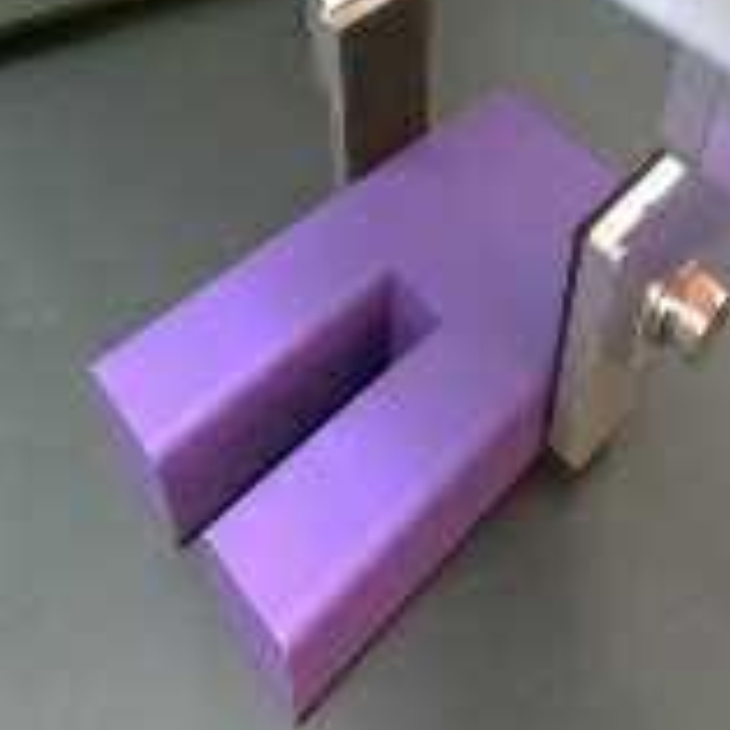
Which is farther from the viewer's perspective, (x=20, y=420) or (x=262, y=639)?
(x=20, y=420)

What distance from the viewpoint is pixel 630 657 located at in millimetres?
117

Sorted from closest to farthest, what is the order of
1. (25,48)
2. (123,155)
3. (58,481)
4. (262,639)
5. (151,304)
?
(262,639), (58,481), (151,304), (123,155), (25,48)

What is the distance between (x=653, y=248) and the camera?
0.11 m

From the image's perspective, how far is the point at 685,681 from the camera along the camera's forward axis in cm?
11.5

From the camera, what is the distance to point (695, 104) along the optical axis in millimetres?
101

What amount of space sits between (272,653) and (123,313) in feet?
0.24

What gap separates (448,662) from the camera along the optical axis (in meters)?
0.12

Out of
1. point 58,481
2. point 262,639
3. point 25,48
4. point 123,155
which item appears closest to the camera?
point 262,639

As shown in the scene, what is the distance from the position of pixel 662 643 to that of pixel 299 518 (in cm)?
6.4

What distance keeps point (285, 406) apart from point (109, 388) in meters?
0.03

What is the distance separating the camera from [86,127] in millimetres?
190

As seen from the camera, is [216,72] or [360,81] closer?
[360,81]

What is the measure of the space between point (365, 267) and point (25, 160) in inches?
3.65

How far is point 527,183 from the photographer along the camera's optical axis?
15.8 cm

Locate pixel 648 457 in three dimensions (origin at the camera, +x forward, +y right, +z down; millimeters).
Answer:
(139, 56, 14)

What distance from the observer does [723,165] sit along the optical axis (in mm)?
97

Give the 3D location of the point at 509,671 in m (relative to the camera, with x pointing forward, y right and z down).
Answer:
(0.116, 0.024, 0.038)

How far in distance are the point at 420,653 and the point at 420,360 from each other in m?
0.04

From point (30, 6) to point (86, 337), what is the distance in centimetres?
8.4

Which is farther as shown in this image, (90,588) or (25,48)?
(25,48)

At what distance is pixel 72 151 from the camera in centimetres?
18.6

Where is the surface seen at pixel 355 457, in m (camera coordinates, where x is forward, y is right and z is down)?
(0.120, -0.001, 0.012)
